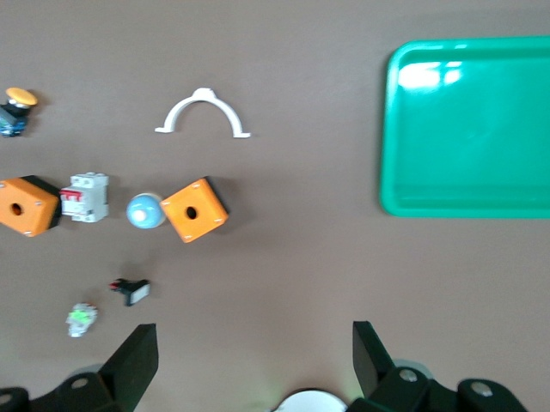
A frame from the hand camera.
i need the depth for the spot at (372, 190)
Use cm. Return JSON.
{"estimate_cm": 55.6}
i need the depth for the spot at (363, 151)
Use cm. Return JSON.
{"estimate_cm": 54.1}
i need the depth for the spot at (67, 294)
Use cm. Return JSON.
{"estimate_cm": 65.3}
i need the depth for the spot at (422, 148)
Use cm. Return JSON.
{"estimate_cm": 53.3}
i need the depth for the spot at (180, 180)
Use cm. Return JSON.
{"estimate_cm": 57.6}
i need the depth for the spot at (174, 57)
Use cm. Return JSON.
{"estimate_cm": 52.6}
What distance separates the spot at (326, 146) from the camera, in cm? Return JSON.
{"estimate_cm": 54.3}
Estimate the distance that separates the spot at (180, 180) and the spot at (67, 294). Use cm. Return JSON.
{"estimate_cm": 33.9}
